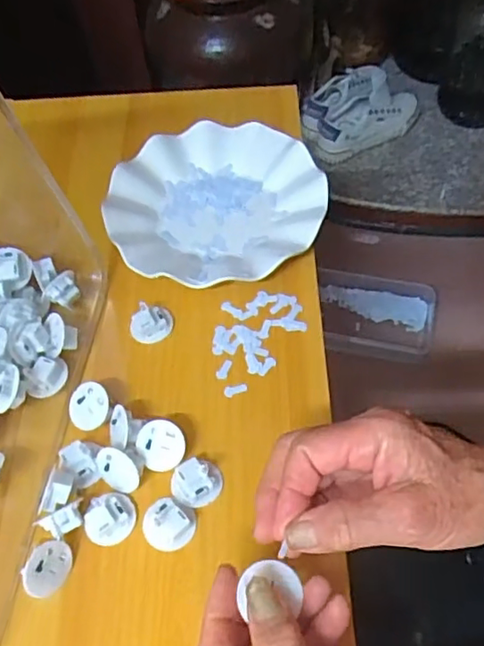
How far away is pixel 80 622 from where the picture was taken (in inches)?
13.66

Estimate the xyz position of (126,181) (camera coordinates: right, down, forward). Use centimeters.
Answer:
(-10.1, -12.3, 52.5)

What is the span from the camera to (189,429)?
410 millimetres

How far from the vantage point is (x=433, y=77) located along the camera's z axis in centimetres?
130.0

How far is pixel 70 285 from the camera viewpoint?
45.5 cm

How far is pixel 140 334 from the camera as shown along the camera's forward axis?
1.485 ft

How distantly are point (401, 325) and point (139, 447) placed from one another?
2.476 feet

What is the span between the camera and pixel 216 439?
40.5 cm

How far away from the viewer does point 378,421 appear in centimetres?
28.4

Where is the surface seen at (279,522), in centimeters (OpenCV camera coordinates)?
(1.9, 9.9, 28.7)

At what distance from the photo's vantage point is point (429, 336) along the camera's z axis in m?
1.024

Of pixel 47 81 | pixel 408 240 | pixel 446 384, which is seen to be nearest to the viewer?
pixel 446 384

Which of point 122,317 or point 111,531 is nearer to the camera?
point 111,531

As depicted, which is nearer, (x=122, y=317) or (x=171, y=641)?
(x=171, y=641)

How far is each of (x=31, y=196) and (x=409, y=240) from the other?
86.7 cm

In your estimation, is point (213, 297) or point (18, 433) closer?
point (18, 433)

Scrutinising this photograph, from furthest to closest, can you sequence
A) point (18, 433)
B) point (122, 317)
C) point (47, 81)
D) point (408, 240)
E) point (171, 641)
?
point (47, 81), point (408, 240), point (122, 317), point (18, 433), point (171, 641)

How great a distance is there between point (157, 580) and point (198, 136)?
39.1 cm

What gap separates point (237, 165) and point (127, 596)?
1.226 ft

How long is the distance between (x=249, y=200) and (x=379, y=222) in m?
0.706

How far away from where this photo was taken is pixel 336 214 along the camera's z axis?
3.973 feet

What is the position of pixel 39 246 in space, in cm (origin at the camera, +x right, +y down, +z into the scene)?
(-16.2, -6.1, 48.0)

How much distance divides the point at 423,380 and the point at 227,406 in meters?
0.655
